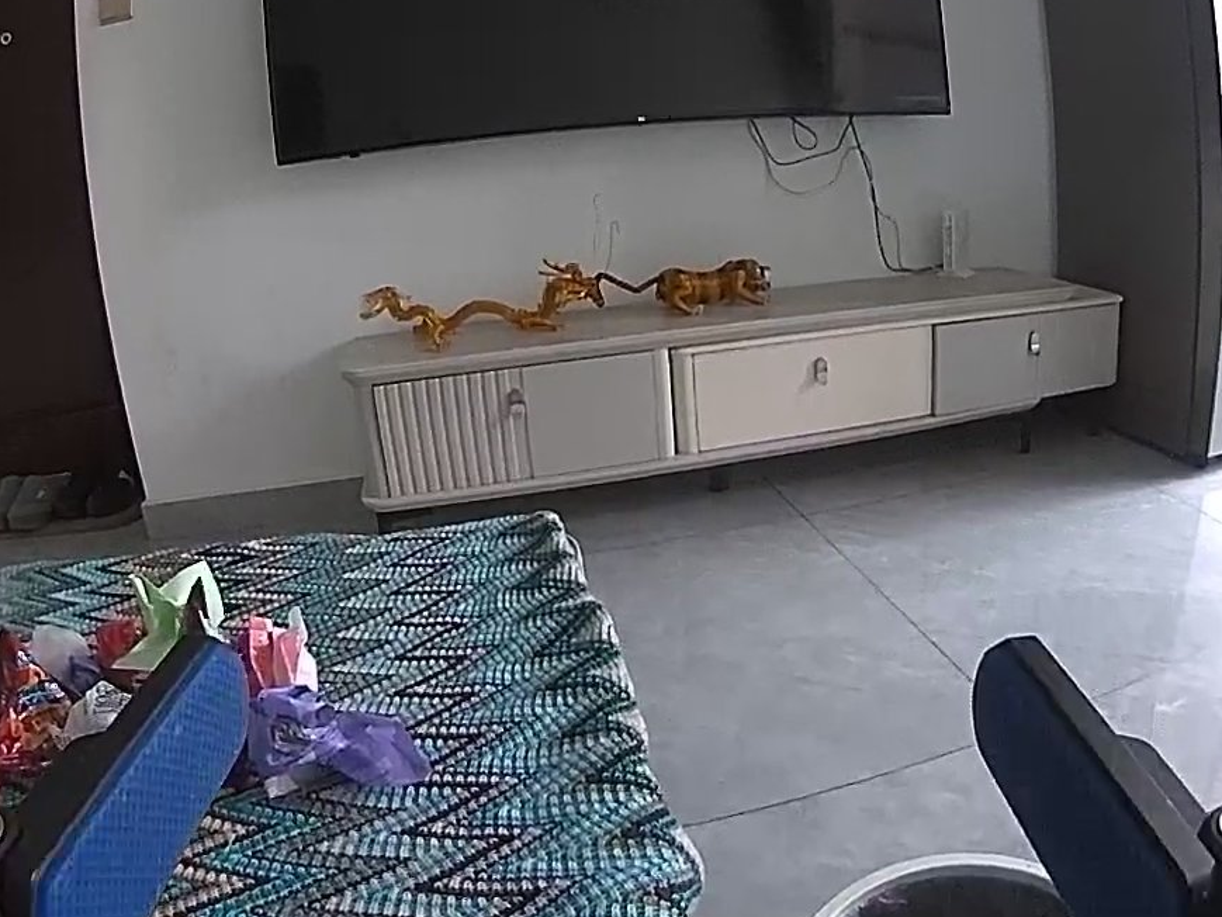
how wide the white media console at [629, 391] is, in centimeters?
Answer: around 31.7 cm
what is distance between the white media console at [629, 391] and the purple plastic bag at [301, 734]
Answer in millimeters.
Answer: around 1359 mm
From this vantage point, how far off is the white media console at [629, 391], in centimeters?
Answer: around 171.5 cm
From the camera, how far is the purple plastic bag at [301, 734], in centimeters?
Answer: around 38.0 cm
